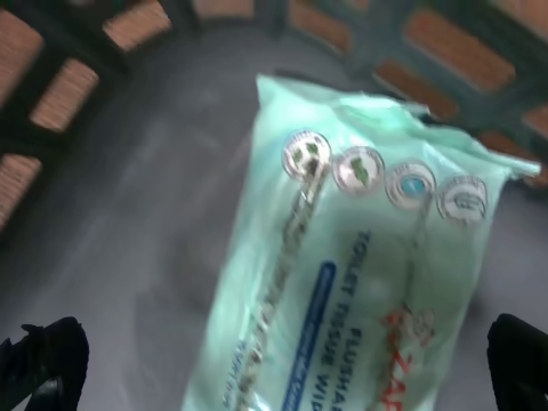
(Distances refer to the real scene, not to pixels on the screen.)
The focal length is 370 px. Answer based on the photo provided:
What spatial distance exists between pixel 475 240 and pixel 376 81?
0.177 ft

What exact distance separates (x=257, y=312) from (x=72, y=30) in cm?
8.7

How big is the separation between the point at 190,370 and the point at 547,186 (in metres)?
0.13

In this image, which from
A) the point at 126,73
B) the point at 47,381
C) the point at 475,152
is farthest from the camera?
the point at 126,73

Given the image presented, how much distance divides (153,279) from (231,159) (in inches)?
1.94

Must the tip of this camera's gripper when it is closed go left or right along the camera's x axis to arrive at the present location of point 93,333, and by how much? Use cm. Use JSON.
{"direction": "left", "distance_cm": 4.8}

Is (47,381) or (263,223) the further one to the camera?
(263,223)

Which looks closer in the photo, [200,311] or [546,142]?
[546,142]

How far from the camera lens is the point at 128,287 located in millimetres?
131

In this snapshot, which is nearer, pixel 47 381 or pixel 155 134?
pixel 47 381

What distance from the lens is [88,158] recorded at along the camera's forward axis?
12.6 cm

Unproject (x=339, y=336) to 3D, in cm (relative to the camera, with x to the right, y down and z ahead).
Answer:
(1.9, 3.7, 10.5)

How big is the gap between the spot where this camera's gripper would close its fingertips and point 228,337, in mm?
24

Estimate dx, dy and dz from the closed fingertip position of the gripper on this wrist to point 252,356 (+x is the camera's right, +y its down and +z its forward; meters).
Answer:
(-0.011, 0.010, 0.012)

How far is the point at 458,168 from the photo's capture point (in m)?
0.10

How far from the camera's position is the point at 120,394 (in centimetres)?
13.2

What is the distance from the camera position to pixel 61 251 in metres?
0.13

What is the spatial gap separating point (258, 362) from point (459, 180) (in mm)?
76

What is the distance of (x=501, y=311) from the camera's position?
12.4 centimetres

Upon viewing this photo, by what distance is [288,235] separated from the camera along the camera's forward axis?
0.345ft

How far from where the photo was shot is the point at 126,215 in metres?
0.13

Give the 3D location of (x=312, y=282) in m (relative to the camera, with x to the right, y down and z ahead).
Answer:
(0.011, 0.022, 0.104)

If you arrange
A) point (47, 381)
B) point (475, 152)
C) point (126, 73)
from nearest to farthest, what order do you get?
point (47, 381) < point (475, 152) < point (126, 73)

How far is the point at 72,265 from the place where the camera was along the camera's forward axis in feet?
0.43

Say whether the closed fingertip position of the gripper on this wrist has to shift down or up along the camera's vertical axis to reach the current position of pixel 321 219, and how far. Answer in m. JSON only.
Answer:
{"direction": "up", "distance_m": 0.030}

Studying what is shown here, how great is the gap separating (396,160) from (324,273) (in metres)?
0.04

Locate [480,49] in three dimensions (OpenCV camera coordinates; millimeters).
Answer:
(43, -33, 74)
